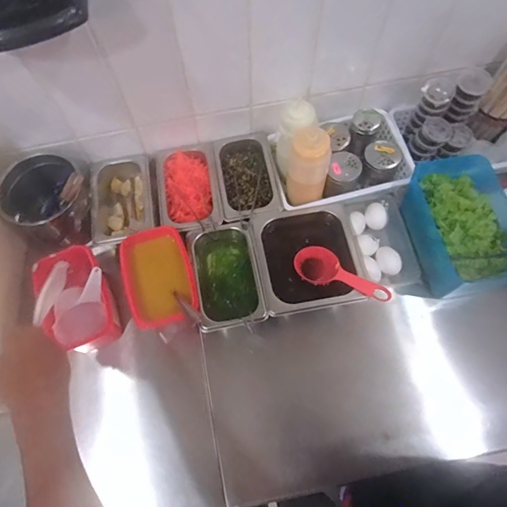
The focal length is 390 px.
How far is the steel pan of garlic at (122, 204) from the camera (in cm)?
72.4
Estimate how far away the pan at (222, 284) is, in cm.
65.8
